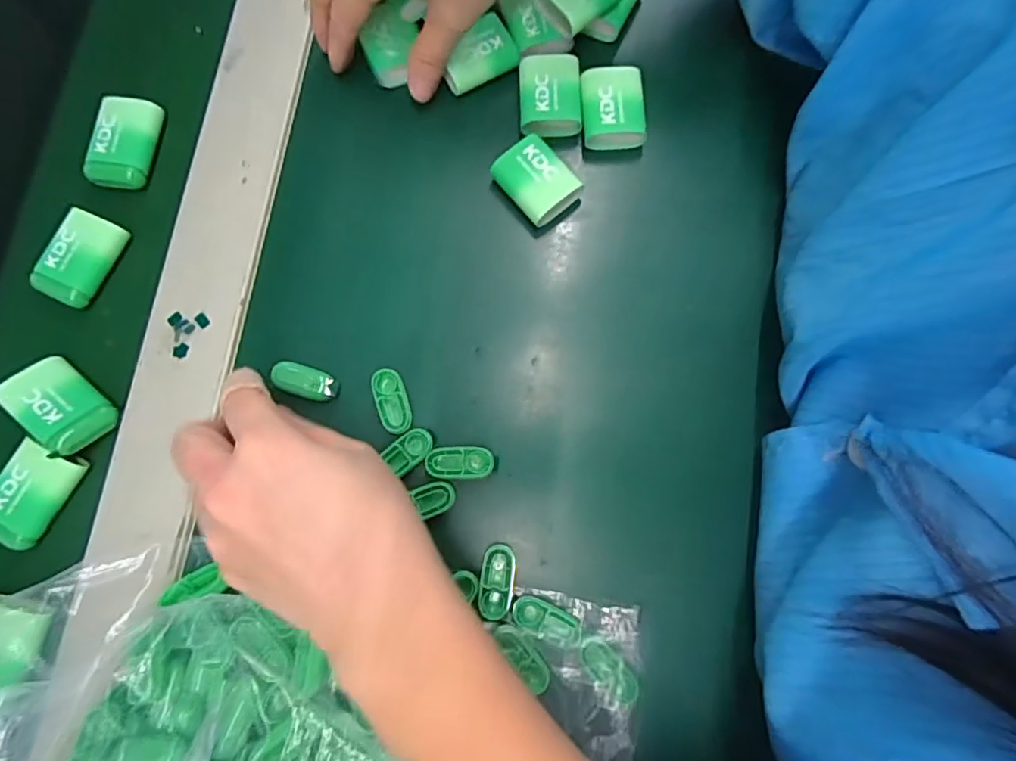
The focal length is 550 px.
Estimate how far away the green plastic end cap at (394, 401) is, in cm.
28.7
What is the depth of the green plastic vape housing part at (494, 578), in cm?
27.3
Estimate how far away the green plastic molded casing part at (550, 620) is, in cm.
26.9
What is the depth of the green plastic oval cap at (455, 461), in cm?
28.2
